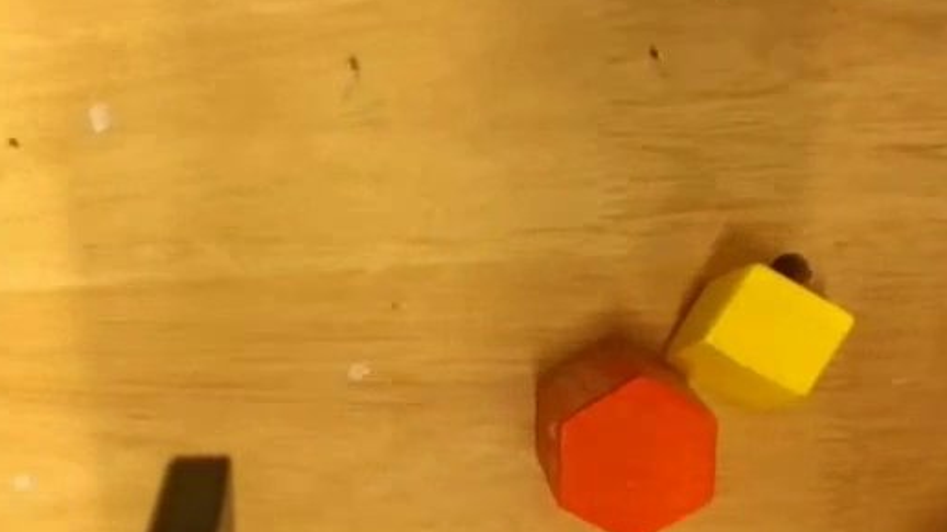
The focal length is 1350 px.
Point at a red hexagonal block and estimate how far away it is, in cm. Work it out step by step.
Pixel: (620, 413)
Endpoints: (579, 356), (671, 524)
Size in pixels = √((671 − 579)² + (524 − 356)²) = 192 px
Real size ≈ 4.3 cm
Distance = focal length × real size ÷ size in pixels = 1350 × 4.3 ÷ 192 = 30.2 cm
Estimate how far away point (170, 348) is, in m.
0.315
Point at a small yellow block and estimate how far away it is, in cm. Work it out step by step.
Pixel: (758, 335)
Endpoints: (696, 302), (817, 379)
Size in pixels = √((817 − 696)² + (379 − 302)²) = 143 px
Real size ≈ 3.2 cm
Distance = focal length × real size ÷ size in pixels = 1350 × 3.2 ÷ 143 = 30.2 cm
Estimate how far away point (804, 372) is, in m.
0.301
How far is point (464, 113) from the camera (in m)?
0.301
